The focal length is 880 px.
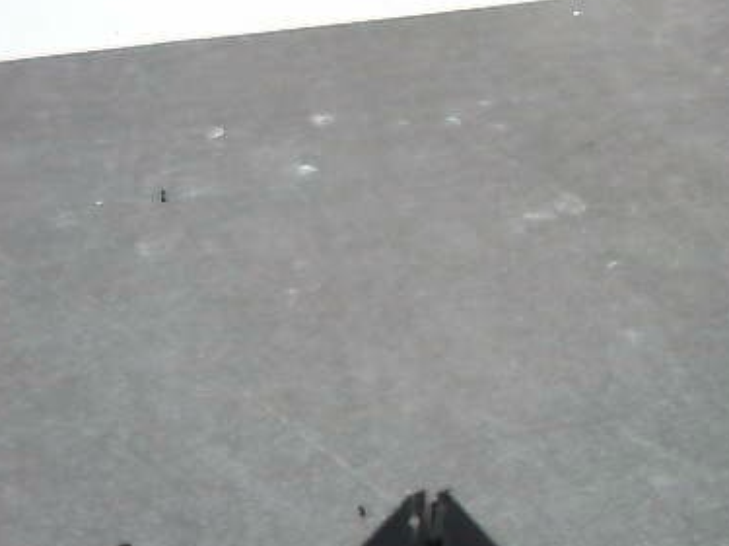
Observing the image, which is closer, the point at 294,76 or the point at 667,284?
the point at 667,284

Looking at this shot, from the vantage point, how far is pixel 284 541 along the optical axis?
26.7cm

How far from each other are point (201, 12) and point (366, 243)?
1.224 ft

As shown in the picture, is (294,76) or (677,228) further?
(294,76)

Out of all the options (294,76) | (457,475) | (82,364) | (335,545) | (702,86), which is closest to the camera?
(335,545)

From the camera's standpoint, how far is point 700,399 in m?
0.30

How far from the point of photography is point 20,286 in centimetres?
41.6

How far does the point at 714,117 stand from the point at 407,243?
0.725ft

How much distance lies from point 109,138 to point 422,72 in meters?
0.21

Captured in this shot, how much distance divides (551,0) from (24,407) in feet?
1.87

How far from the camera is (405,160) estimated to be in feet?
1.65

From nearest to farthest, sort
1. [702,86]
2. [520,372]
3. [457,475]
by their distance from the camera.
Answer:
[457,475] < [520,372] < [702,86]

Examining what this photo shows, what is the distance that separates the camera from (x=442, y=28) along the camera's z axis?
0.71 metres

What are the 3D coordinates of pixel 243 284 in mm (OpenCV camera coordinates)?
(-54, 5, 401)

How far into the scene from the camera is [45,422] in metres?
0.33

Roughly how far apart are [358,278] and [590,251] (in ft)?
0.35

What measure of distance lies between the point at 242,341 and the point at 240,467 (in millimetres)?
75

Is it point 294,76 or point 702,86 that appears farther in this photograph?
point 294,76

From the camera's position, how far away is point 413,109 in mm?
565

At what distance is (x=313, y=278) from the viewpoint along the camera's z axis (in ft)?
1.31

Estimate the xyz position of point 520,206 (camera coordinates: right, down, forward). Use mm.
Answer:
(78, -33, 442)

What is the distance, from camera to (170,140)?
1.811 ft

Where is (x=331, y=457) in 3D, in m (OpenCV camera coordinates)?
(-0.011, 0.063, 0.297)
